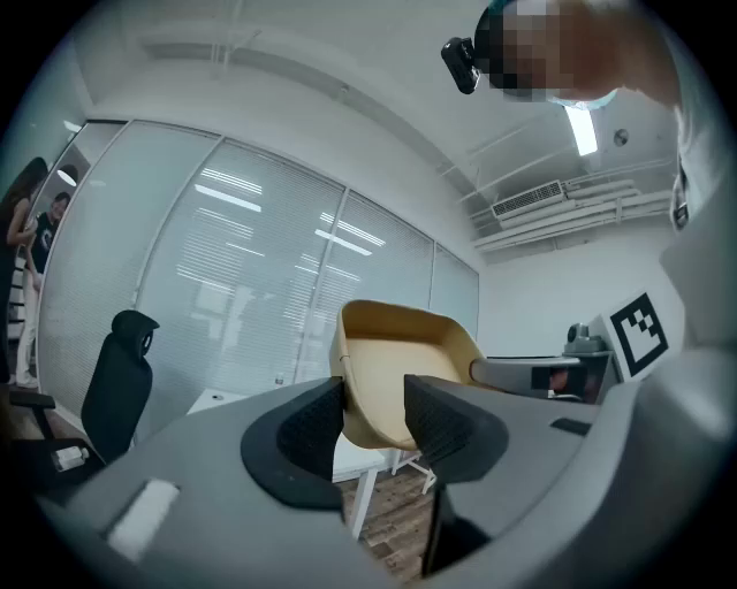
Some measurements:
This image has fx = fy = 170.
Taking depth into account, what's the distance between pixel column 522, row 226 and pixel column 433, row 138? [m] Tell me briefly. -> Between pixel column 522, row 226 and pixel column 433, row 138, the distance is 1.539 meters.
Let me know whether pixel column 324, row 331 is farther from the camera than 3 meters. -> No
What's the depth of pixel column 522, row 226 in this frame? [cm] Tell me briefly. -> Seen from the camera, pixel column 522, row 226 lies at a depth of 170.4 centimeters.
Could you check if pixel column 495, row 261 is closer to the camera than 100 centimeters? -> No
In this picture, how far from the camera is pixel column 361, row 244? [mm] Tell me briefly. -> The distance between the lens and pixel column 361, row 244 is 1325 millimeters.
